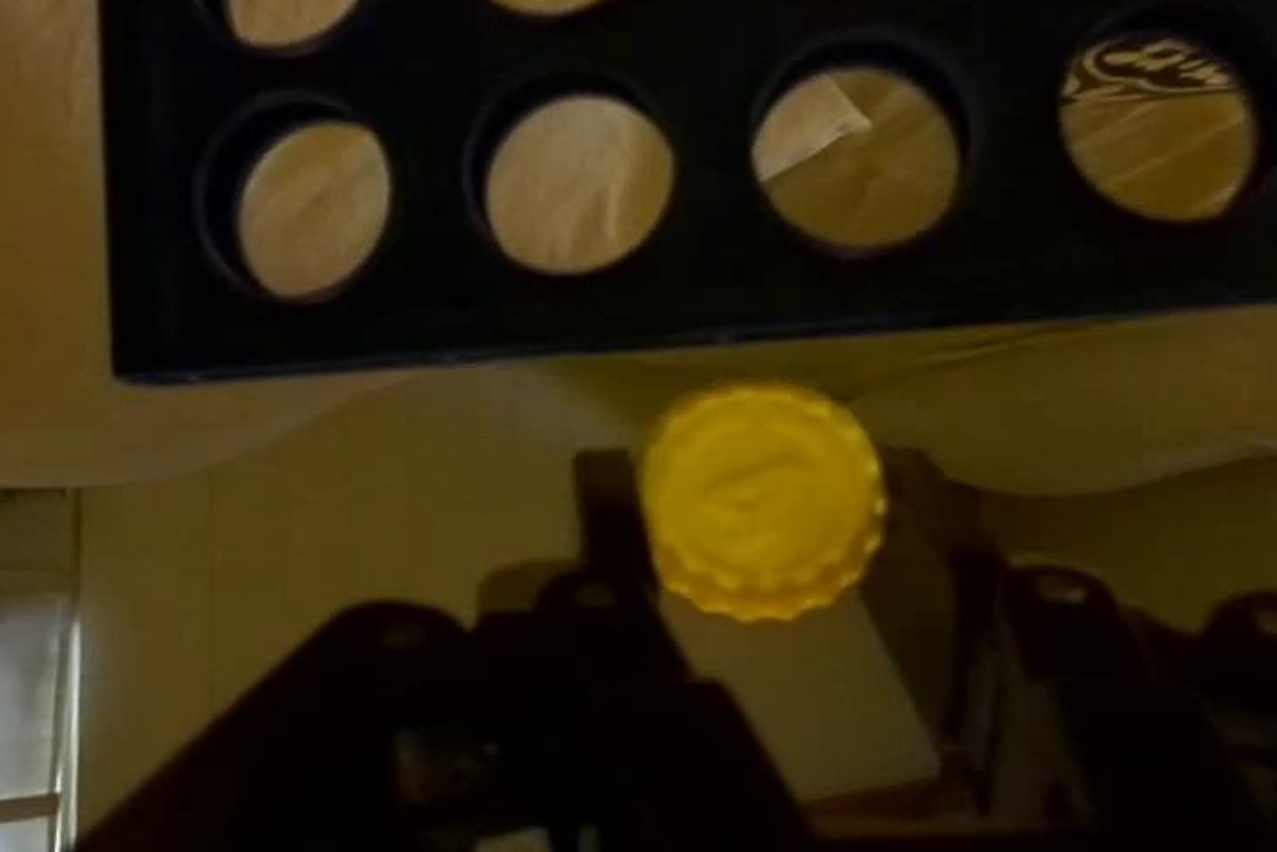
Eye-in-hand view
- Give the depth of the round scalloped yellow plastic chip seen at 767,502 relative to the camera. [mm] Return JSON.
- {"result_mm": 155}
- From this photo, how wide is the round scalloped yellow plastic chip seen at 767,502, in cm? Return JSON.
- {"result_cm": 2.9}
